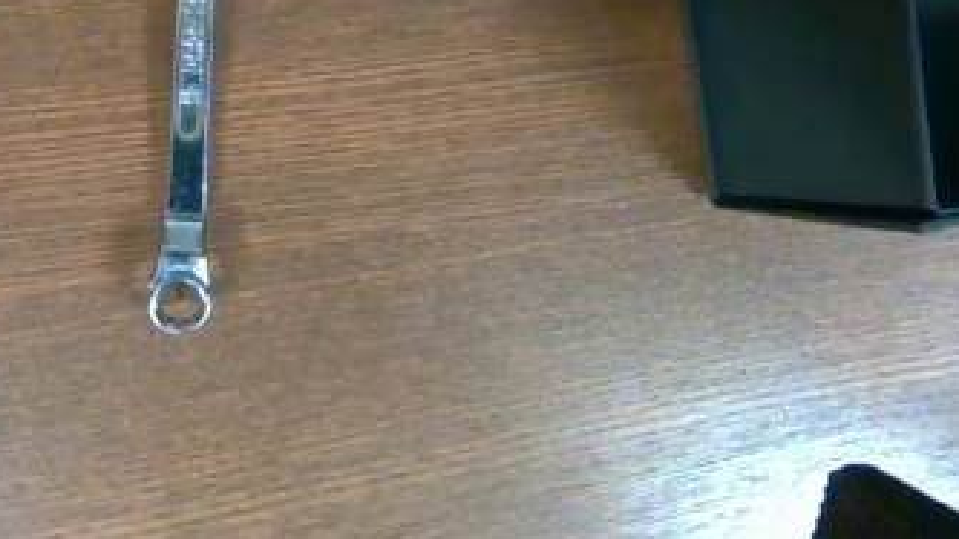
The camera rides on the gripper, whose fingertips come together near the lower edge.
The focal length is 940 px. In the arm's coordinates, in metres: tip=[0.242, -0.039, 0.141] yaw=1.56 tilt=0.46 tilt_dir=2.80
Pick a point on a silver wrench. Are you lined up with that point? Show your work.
Silver wrench: pixel (188, 298)
Going straight down, the gripper lands at: (283, 301)
Offset right in the picture ≈ -0.025 m
Offset up in the picture ≈ 0.001 m
Picture right, in the arm's axes = (cos(yaw), sin(yaw)) = (cos(1.56), sin(1.56)) = (0.011, 1.000)
Picture up, in the arm's axes = (-sin(yaw), cos(yaw)) = (-1.000, 0.011)
Move = offset right * picture right + offset up * picture up = -0.025 * (0.011, 1.000) + 0.001 * (-1.000, 0.011) = (-0.001, -0.025) m
New position = tip + move = (0.242, -0.039) + (-0.001, -0.025) = (0.241, -0.064) m
Distance to move = sqrt((-0.001)^2 + (-0.025)^2) = 0.025 m
Lined up (within 0.02 m)? 0.025 >= 0.02, so no
